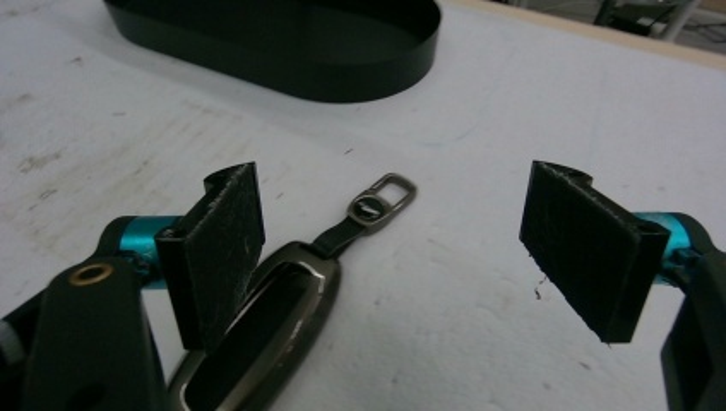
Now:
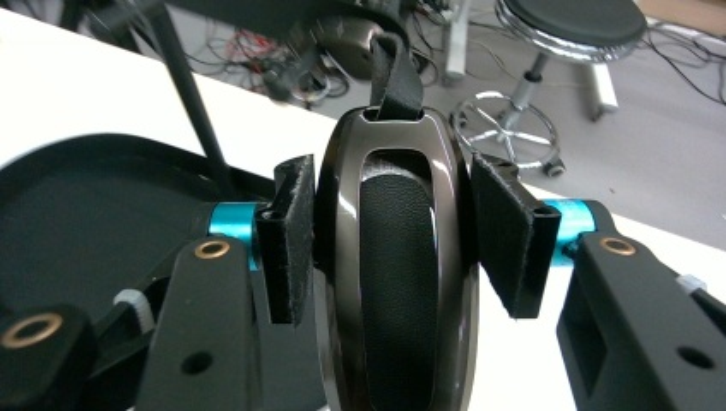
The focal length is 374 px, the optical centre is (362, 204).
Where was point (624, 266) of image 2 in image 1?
on the gripper
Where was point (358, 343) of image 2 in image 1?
moved
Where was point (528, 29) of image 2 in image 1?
out of view
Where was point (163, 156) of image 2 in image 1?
out of view
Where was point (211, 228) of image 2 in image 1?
on the gripper
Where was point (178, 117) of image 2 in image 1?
out of view
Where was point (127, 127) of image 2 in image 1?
out of view
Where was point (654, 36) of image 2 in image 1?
out of view
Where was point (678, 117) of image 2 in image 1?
out of view
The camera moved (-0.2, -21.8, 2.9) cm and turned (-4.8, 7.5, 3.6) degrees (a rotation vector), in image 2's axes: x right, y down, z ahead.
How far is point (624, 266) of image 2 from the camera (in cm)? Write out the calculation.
Same point in image 1: it moves with the camera, so can't triangulate
Estimated depth ~ 6.7 cm
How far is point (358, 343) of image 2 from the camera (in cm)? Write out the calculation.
Same point in image 1: it moved, so can't triangulate
Estimated depth ~ 9.1 cm
